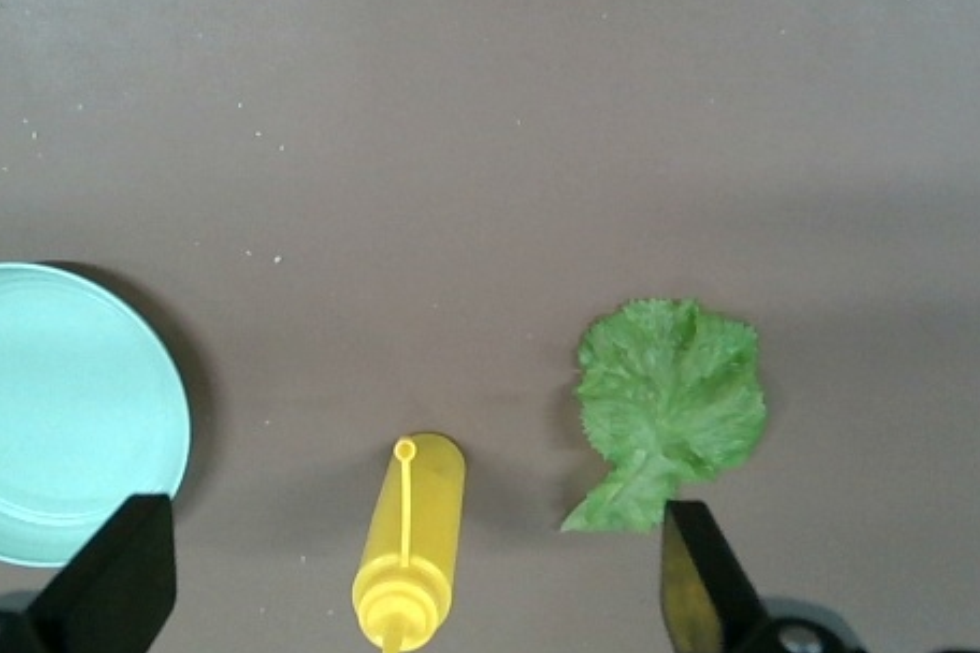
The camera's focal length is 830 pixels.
In the image, the yellow squeeze bottle at (407, 540) is, relative to the crinkly green lettuce leaf at (667, 407), on the left.
The way the yellow squeeze bottle at (407, 540) must go, vertically in the frame, to land at the crinkly green lettuce leaf at (667, 407) is up.
